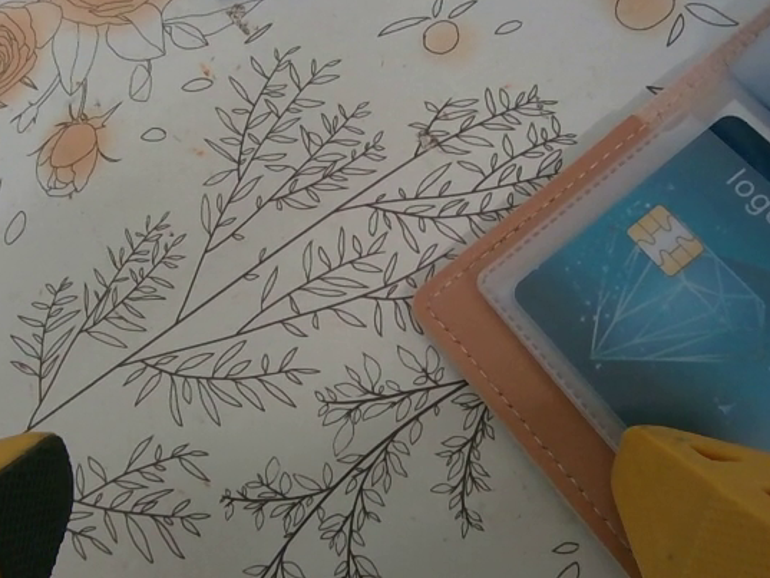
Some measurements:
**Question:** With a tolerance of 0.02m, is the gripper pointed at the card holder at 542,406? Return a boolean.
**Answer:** false

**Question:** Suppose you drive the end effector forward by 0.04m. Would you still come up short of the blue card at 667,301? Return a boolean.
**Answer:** false

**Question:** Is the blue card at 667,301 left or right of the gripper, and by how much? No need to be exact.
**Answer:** 0.06m to the right

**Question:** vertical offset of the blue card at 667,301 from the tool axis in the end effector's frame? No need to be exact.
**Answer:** 0.02m up

